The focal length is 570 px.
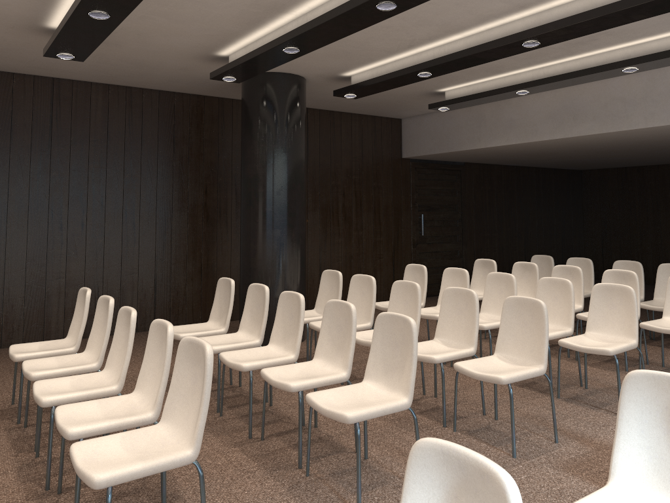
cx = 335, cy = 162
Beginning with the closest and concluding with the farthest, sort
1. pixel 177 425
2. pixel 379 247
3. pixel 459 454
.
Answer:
pixel 459 454 < pixel 177 425 < pixel 379 247

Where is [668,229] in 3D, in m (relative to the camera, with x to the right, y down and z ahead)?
(6.71, 1.34, 11.55)

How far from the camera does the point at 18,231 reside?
6.62m

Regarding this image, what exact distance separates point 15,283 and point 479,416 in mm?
5293

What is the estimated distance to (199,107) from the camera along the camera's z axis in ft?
26.2

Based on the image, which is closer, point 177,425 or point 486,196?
point 177,425

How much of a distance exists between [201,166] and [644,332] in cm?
565

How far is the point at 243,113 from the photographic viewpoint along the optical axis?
22.7 ft

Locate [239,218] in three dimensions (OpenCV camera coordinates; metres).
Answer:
(-1.37, 0.80, 8.22)

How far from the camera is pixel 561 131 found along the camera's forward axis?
7.52 m

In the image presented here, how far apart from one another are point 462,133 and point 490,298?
12.0ft

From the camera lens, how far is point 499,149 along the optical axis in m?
8.74

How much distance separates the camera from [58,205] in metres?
6.88

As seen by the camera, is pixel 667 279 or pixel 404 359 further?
pixel 667 279

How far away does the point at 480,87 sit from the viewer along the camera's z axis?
7.34 metres

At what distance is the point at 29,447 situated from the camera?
3702mm

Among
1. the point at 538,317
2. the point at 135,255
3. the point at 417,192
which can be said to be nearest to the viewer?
the point at 538,317

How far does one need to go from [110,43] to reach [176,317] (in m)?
3.78

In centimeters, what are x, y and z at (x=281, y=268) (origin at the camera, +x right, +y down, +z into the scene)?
(-62, 120, 656)

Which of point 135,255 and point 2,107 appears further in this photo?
point 135,255

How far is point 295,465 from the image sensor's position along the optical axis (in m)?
3.40

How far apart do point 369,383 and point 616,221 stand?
10.8 metres

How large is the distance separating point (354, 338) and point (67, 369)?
6.30 feet
